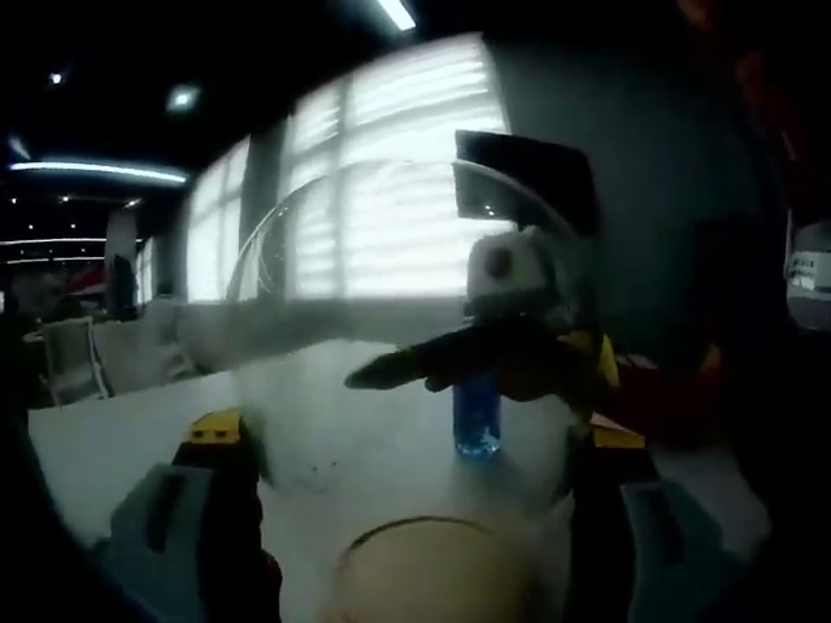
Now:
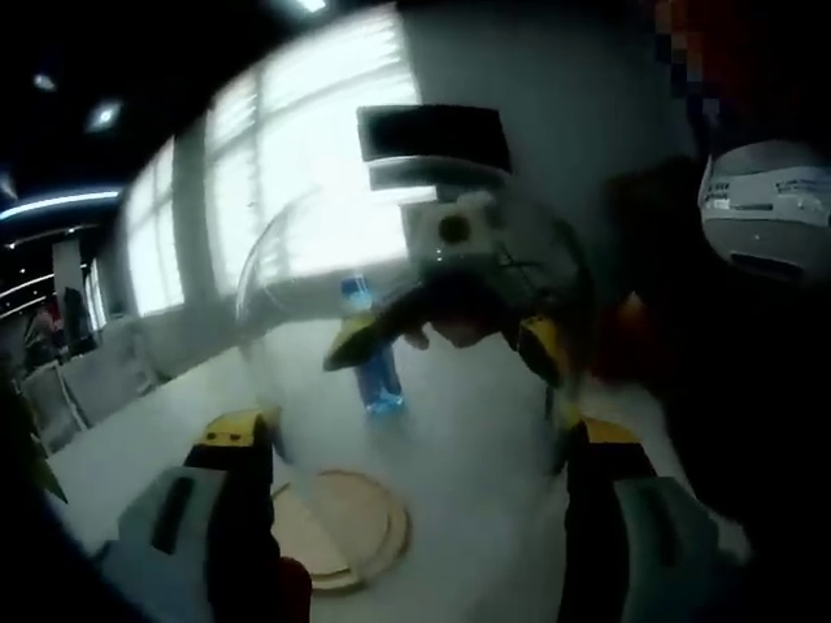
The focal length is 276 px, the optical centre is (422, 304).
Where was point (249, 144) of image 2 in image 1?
[330, 155]
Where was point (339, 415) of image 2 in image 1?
[423, 452]
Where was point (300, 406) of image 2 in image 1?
[373, 435]
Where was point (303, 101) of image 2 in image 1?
[389, 120]
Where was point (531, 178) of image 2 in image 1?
[615, 225]
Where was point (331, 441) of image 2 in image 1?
[415, 481]
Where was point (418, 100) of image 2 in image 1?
[508, 132]
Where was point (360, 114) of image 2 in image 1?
[456, 138]
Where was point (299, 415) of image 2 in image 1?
[372, 445]
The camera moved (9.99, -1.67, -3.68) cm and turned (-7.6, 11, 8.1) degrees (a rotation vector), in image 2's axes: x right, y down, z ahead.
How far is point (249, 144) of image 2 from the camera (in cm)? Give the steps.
Match in image 1: (330, 155)
Lens distortion: too large to triangulate
Depth: about 133.9 cm
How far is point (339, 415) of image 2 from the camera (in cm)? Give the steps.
Match in image 1: (423, 452)
Lens distortion: too large to triangulate
Depth: about 44.0 cm
